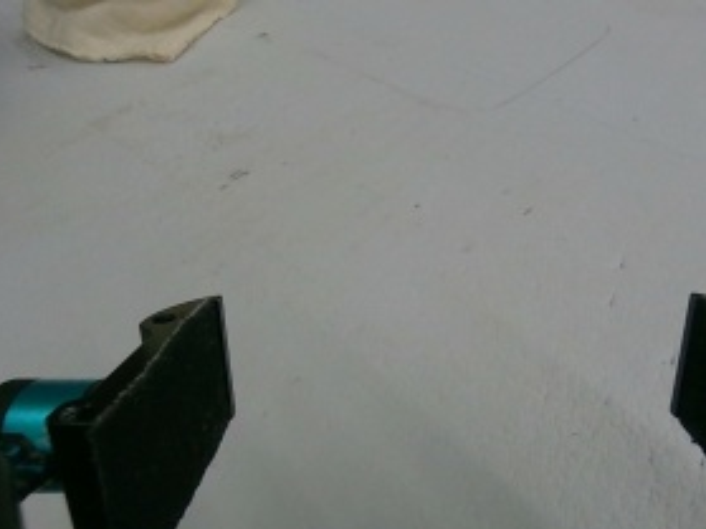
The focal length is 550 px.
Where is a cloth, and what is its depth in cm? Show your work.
Location: (125, 26)
Edges: (26, 31), (206, 31)
Span in pixels = 206 - 26 = 180 px
Real span ~ 11.4 cm
Distance = focal length * real span / span in pixels = 550 * 11.4 / 180 = 34.8 cm
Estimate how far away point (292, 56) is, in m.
0.319
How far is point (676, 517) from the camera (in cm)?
13.8
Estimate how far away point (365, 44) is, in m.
0.324
